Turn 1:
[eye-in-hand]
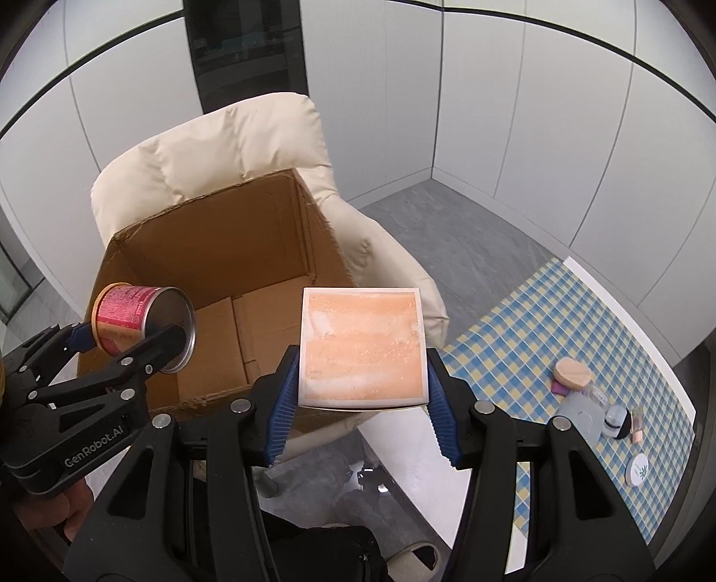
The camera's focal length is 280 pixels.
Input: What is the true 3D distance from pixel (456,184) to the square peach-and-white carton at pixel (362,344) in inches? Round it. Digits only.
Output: 61
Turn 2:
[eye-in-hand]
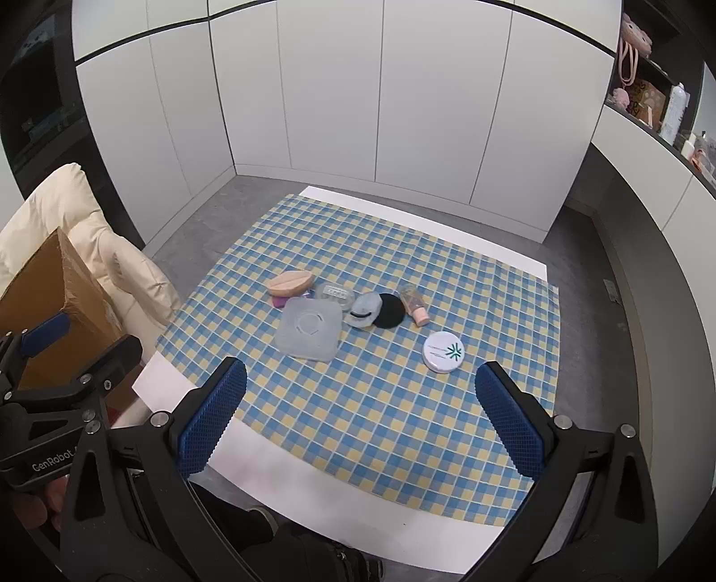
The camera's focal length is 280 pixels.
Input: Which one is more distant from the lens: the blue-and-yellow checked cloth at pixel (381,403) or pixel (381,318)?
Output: pixel (381,318)
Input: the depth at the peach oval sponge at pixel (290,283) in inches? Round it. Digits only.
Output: 15
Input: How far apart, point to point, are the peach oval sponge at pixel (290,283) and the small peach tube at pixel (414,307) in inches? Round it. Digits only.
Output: 7
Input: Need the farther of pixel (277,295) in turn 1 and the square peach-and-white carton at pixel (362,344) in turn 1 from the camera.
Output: pixel (277,295) in turn 1
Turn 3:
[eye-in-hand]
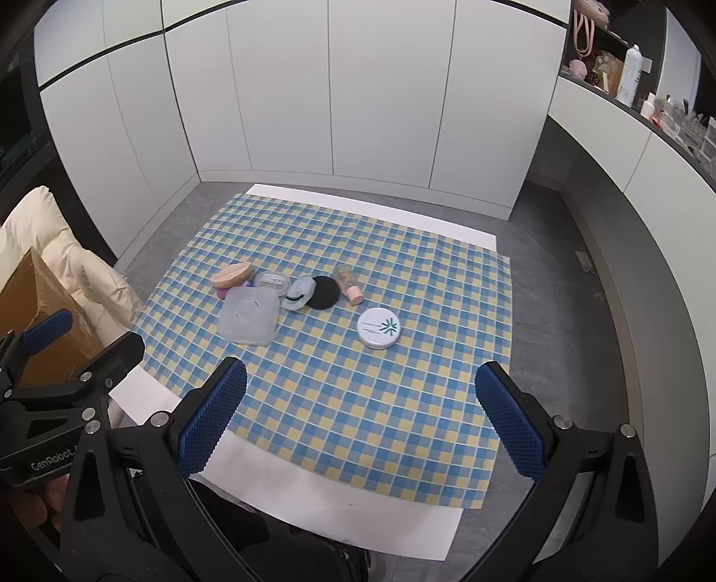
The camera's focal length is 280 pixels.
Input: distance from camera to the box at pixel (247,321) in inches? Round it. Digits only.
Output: 14
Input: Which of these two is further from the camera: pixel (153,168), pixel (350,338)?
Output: pixel (153,168)
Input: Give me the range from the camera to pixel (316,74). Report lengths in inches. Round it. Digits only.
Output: 35
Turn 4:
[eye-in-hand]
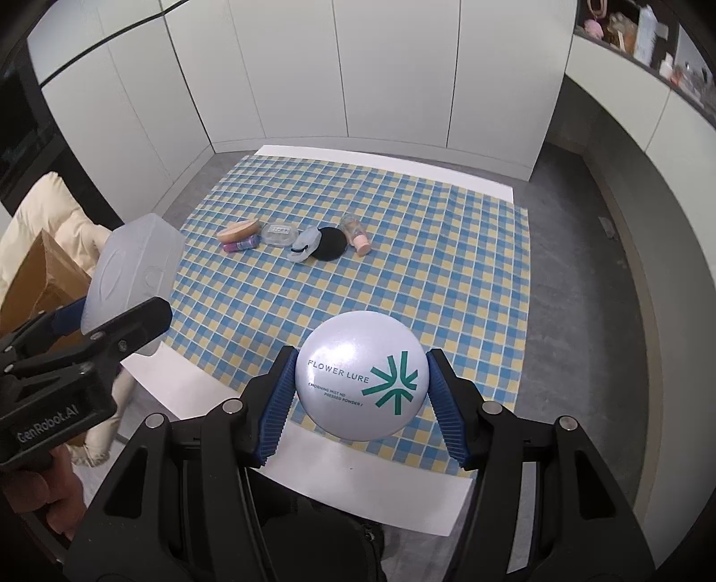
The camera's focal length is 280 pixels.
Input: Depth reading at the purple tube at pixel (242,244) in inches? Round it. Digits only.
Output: 15
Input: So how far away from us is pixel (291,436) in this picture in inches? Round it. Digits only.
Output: 10
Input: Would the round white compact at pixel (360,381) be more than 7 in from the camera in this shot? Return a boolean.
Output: False
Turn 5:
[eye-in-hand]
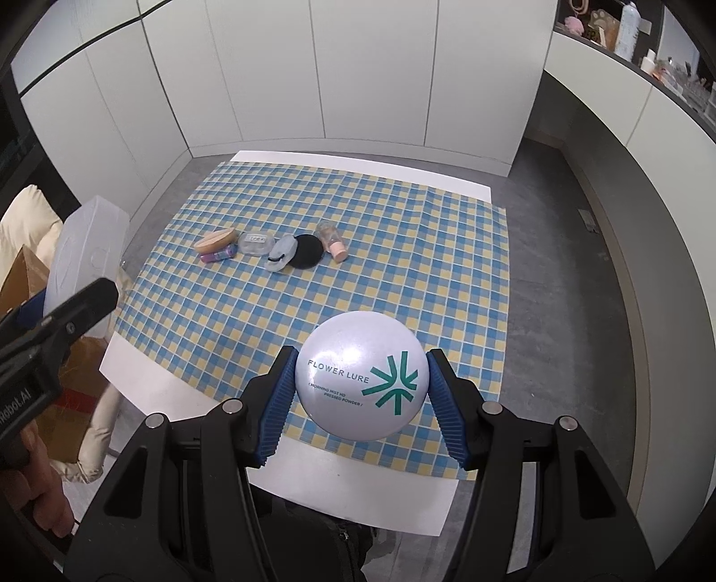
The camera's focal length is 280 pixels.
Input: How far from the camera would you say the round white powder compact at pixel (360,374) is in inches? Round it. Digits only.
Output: 4
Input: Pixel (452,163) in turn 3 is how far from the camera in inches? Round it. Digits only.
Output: 43
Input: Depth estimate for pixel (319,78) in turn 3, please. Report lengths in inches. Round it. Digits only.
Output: 36
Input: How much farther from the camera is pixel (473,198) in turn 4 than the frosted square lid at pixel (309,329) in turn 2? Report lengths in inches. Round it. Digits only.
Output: 3
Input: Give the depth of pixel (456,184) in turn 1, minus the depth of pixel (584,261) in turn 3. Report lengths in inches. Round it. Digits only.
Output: 13
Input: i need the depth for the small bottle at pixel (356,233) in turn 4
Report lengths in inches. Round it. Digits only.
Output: 15
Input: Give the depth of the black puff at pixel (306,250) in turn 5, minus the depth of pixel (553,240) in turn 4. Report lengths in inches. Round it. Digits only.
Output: -22
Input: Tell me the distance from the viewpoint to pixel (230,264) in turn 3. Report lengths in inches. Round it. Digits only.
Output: 17
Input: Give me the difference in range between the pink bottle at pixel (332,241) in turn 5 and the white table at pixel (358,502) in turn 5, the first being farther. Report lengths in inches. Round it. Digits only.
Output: 6
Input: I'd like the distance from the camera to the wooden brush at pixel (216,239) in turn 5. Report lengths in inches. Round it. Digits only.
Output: 14
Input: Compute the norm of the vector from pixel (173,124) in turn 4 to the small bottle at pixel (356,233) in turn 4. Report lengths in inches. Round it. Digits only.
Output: 56
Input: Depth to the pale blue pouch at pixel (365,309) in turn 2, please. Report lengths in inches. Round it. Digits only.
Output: 15
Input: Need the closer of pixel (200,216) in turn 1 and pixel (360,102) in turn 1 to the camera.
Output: pixel (200,216) in turn 1
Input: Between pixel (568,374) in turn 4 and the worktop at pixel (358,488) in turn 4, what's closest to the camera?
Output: worktop at pixel (358,488) in turn 4
